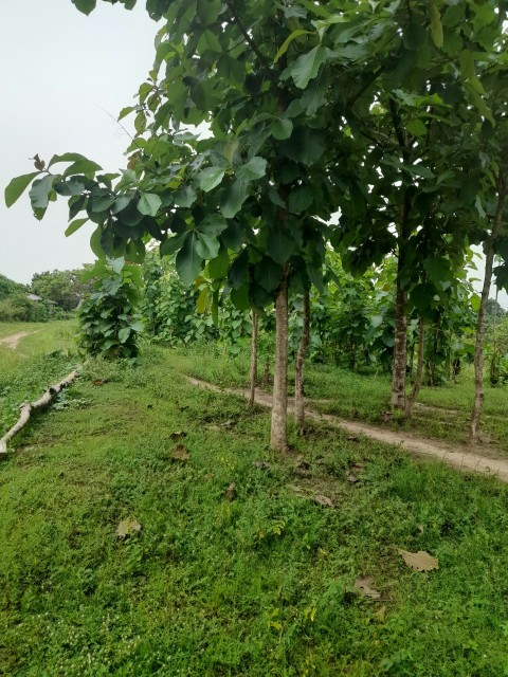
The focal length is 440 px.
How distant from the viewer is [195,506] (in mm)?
2889

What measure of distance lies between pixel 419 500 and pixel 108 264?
6541mm

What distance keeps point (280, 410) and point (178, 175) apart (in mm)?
2002

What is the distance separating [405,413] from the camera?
4.88 metres

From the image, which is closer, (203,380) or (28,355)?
(203,380)

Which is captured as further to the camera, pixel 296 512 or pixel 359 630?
pixel 296 512

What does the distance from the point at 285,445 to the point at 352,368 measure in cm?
564

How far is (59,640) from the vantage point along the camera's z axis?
2.01 meters

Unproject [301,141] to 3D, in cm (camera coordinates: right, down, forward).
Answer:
(28, -117, 260)

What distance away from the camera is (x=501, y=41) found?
3576 millimetres

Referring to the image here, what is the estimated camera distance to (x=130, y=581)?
2330 millimetres

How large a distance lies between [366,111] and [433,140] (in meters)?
0.70

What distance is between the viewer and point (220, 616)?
7.02 feet

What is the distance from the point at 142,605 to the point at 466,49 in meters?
3.49

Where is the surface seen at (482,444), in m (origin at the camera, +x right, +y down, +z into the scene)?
(2.25, 1.05, 4.34)

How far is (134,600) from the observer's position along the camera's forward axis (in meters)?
2.22

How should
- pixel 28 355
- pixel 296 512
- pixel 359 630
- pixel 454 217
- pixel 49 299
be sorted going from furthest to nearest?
1. pixel 49 299
2. pixel 28 355
3. pixel 454 217
4. pixel 296 512
5. pixel 359 630

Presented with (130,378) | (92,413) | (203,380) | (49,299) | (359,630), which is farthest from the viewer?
(49,299)

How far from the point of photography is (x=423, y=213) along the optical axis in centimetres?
364

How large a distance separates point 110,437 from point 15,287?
40675 mm

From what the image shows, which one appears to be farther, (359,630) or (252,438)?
(252,438)

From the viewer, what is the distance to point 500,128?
3172 millimetres

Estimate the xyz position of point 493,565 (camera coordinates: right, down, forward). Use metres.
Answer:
(1.31, 1.24, 2.40)
